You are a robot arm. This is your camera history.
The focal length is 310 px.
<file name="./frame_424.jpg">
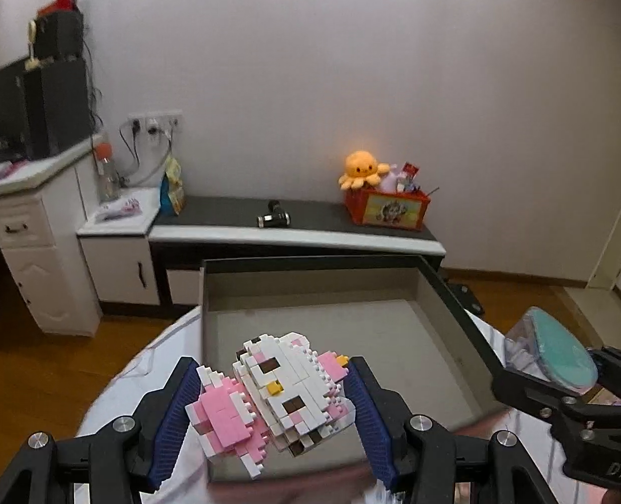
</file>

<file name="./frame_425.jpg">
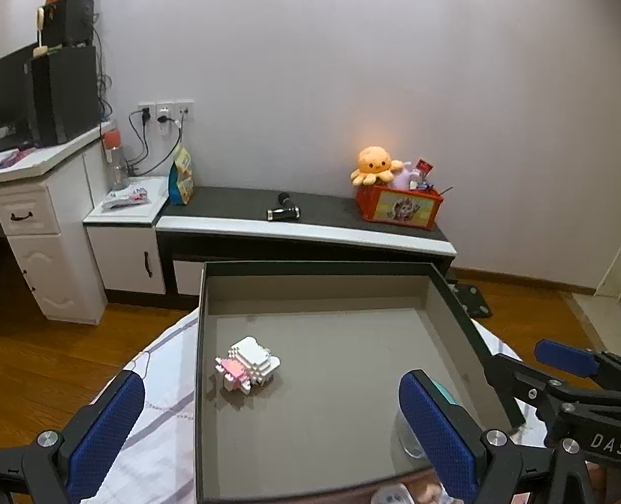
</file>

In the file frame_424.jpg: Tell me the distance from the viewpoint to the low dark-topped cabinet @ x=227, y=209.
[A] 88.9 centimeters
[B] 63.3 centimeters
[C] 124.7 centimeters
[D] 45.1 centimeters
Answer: [C] 124.7 centimeters
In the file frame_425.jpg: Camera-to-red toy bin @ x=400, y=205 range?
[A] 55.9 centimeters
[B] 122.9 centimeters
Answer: [B] 122.9 centimeters
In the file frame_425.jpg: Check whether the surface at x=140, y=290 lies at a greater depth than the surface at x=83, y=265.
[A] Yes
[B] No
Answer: [A] Yes
